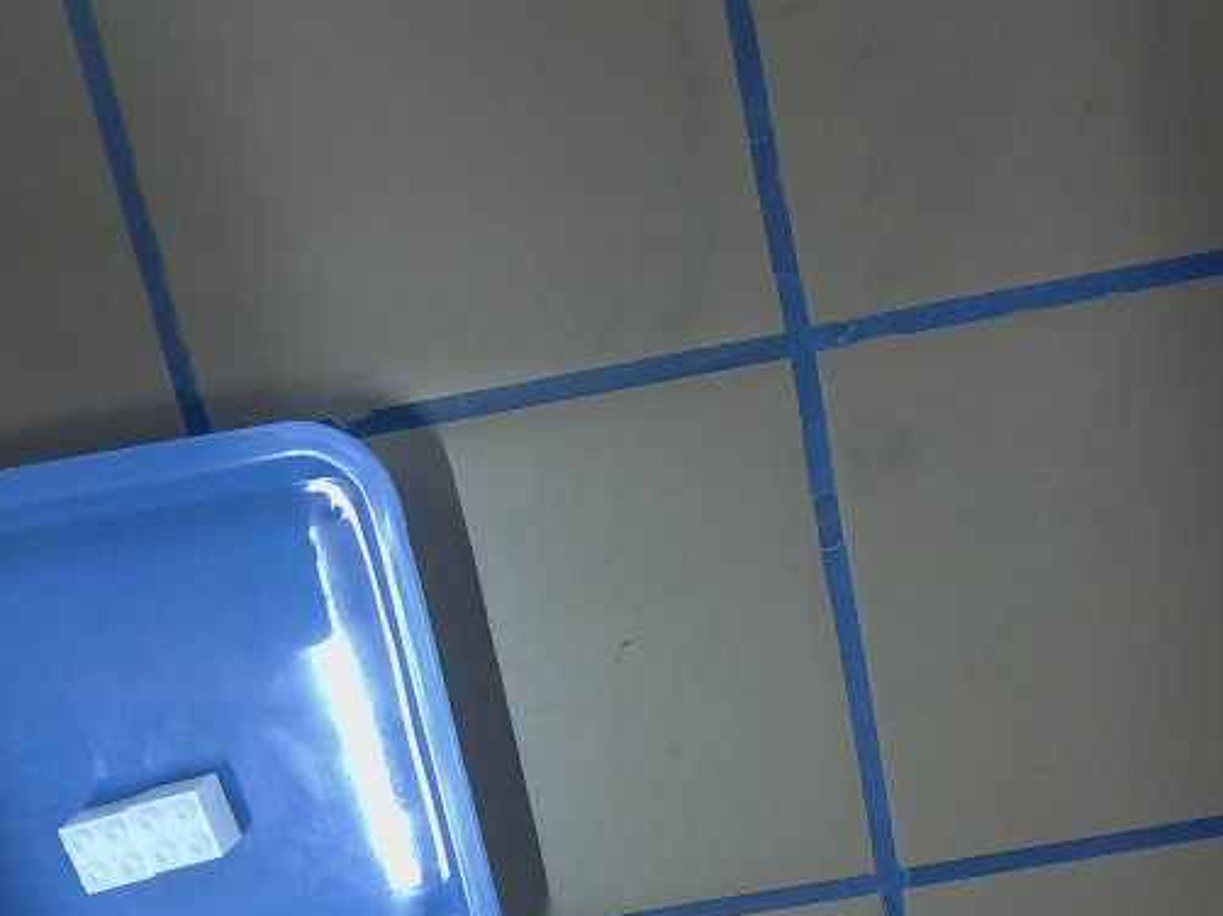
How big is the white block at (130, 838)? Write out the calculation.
Real size ≈ 6.9 cm
Opposite edges: (68, 857), (230, 810)
Size in pixels = √((230 − 68)² + (857 − 810)²) = 169 px
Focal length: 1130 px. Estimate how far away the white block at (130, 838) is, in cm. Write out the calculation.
Distance = focal length × real size ÷ size in pixels = 1130 × 6.9 ÷ 169 = 46.1 cm
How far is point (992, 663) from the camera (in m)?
0.48
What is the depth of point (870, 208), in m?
0.44
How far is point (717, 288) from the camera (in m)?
0.45
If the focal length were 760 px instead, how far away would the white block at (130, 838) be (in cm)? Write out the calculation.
Distance = focal length × real size ÷ size in pixels = 760 × 6.9 ÷ 169 = 31.0 cm
